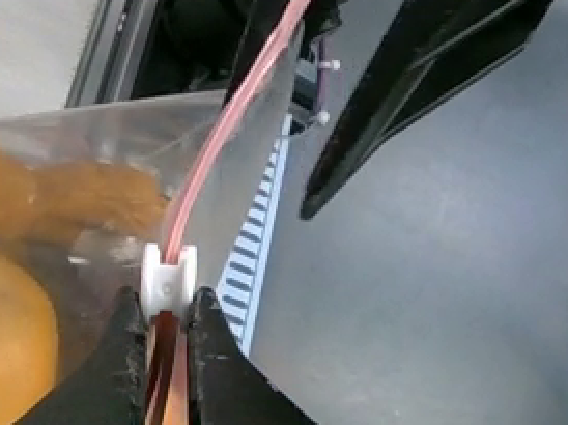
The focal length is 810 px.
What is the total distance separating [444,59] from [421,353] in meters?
0.43

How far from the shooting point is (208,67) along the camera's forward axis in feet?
1.70

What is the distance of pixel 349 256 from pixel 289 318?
0.07 m

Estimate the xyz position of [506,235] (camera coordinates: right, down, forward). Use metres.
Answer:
(0.177, 0.018, 0.680)

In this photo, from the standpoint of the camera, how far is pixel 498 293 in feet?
2.16

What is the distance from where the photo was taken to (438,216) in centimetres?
63.9

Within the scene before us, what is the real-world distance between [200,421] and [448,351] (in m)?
0.54

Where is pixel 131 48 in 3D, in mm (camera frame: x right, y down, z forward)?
(-96, -103, 499)

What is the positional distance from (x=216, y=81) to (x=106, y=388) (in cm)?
44.7

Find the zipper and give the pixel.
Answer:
(224,129)

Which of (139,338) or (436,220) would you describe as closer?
(139,338)

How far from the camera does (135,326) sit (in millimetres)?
121

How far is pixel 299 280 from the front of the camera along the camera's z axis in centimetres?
54.4

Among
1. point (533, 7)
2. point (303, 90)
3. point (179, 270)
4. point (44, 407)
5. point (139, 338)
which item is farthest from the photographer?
point (303, 90)

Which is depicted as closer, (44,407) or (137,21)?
(44,407)

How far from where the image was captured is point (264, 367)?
1.677 feet

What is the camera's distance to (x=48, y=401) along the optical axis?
91 millimetres

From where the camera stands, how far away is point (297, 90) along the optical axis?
1.899ft
